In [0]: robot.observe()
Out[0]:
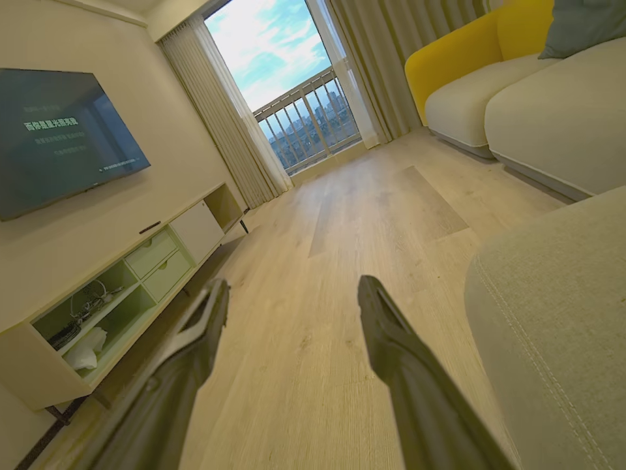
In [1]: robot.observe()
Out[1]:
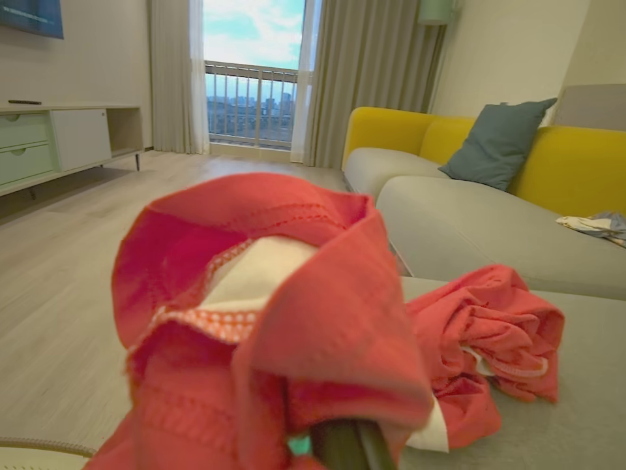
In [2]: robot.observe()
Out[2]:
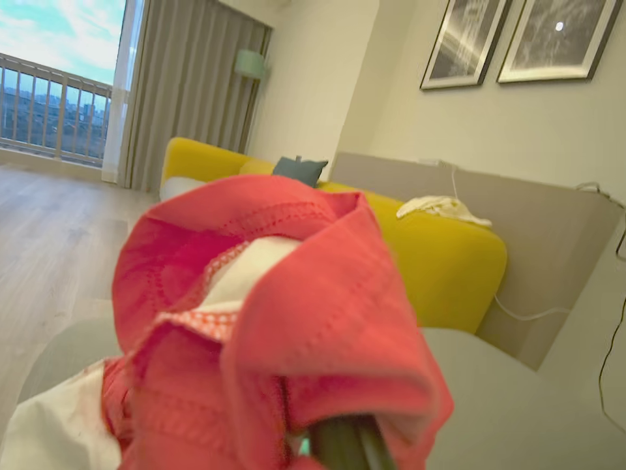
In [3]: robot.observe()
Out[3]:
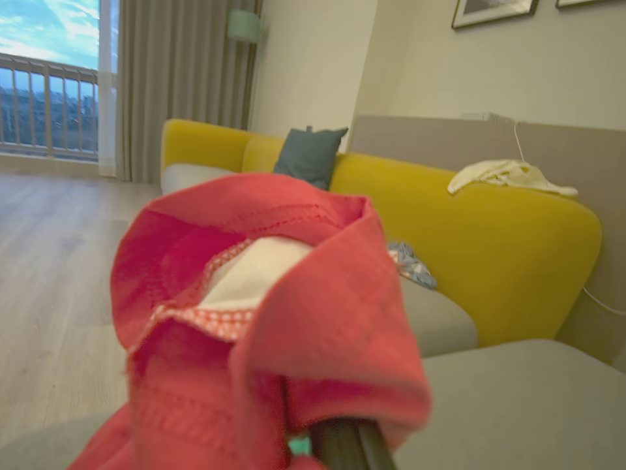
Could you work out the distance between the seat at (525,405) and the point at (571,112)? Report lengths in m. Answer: 1.28
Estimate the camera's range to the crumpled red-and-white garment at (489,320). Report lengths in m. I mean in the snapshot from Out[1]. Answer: 0.29
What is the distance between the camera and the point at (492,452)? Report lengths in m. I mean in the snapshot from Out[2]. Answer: 0.47
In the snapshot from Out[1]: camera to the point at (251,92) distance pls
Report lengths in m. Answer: 3.63
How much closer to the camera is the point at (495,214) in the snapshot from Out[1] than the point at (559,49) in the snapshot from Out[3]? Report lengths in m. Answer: 0.27
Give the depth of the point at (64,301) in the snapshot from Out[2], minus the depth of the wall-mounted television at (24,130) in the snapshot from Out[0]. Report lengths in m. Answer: -0.38
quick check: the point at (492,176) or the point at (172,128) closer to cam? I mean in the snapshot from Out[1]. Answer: point at (492,176)
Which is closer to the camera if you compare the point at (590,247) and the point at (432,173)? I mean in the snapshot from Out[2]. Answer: point at (590,247)
